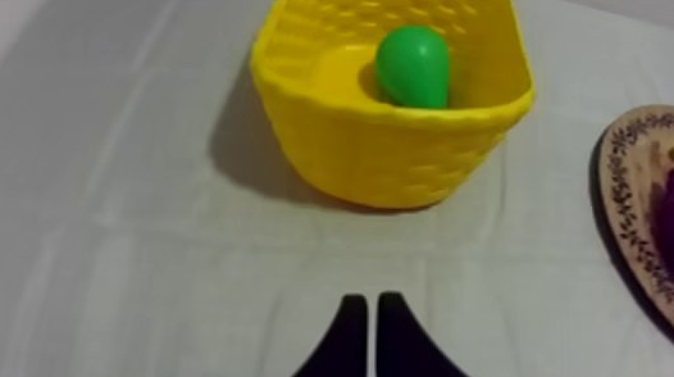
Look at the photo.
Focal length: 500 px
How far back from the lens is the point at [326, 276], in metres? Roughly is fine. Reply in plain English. From where the picture was taken, the point at [326, 276] is about 0.34 metres away.
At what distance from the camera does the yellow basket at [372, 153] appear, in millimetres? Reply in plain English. Looking through the camera, the yellow basket at [372, 153] is about 318 millimetres away.
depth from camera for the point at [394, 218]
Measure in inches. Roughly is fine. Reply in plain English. The point at [394, 218] sits 15 inches from the camera.
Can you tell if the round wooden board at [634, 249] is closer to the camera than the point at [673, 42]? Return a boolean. True
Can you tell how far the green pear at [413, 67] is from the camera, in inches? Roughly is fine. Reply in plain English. Relative to the camera, the green pear at [413, 67] sits at a depth of 16 inches.
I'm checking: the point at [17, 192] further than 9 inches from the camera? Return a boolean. True
